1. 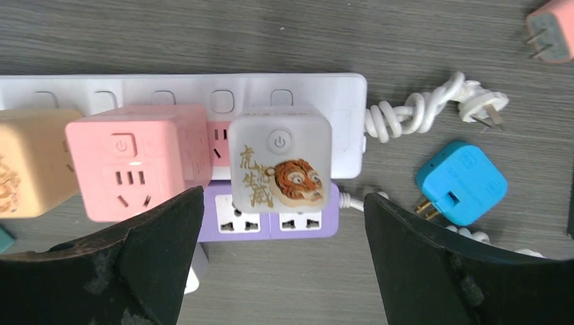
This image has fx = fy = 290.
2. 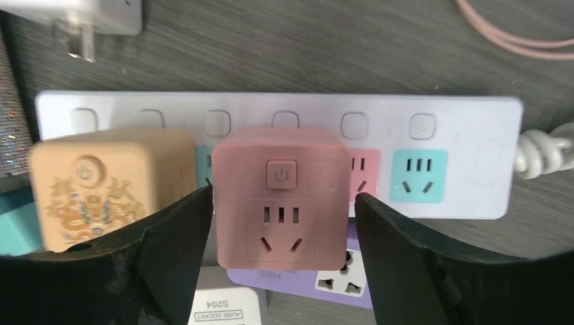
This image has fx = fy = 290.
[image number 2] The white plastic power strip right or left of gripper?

right

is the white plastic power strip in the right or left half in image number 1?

left

